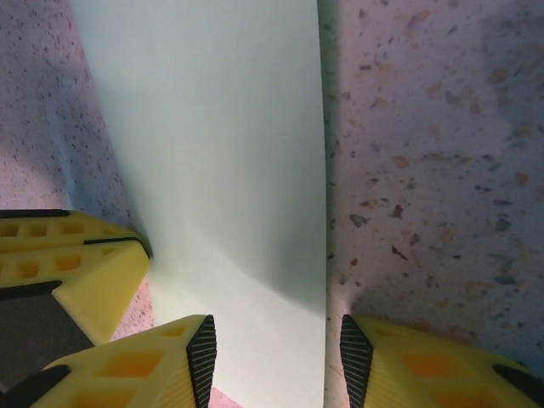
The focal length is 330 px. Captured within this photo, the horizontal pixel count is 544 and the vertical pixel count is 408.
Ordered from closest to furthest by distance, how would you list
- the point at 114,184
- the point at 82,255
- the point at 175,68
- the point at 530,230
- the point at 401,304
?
the point at 530,230 < the point at 401,304 < the point at 175,68 < the point at 82,255 < the point at 114,184

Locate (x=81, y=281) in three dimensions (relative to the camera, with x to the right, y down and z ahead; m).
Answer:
(-0.067, 0.026, 0.115)

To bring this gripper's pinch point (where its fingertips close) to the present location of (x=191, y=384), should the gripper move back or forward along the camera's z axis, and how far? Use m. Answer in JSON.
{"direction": "back", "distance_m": 0.022}

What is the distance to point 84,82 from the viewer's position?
13.6cm

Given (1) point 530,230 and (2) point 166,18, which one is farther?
(2) point 166,18

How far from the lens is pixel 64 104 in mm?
153

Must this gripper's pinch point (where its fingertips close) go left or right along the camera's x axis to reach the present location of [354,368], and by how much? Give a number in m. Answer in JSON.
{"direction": "right", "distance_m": 0.018}

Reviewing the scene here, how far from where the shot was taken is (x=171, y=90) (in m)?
0.11

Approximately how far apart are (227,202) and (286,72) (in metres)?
0.04

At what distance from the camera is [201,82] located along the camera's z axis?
0.10 metres

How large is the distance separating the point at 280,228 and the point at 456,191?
0.05 metres

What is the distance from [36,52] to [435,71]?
17.4cm

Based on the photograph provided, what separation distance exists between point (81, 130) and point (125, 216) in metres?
0.04

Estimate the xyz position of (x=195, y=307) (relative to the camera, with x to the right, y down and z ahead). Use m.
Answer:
(-0.033, 0.042, 0.141)

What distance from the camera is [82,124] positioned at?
0.15 m

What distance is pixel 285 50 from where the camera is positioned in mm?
78

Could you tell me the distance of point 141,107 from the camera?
119mm

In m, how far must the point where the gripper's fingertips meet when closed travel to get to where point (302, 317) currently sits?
0.01

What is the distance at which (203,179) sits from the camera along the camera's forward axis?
0.11 metres

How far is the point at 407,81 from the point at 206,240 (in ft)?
0.28

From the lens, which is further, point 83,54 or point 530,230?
point 83,54

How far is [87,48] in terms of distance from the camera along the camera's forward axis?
0.416ft

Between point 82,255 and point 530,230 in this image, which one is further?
point 82,255

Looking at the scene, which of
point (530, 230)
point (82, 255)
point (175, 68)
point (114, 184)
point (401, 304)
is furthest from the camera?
point (114, 184)

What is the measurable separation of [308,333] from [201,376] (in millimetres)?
38

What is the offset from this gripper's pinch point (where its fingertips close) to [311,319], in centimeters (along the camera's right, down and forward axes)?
(1.0, 0.0, 0.9)

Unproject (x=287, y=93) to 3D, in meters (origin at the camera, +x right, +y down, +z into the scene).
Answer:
(0.004, -0.028, 0.081)
